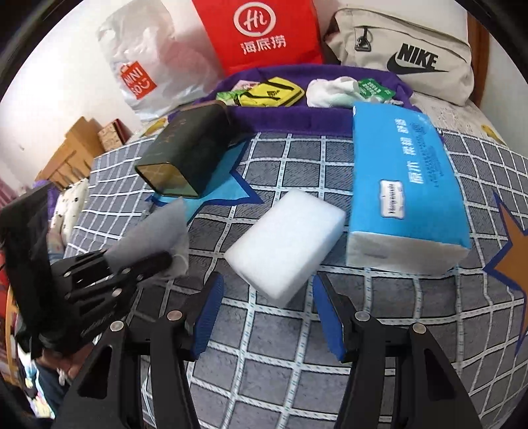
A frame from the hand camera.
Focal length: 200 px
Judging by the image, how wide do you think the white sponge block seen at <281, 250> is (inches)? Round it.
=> 2in
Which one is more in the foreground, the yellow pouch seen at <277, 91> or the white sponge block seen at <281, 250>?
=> the white sponge block
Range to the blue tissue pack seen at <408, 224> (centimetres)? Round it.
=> 10cm
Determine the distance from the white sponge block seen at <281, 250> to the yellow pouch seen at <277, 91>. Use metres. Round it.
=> 0.26m
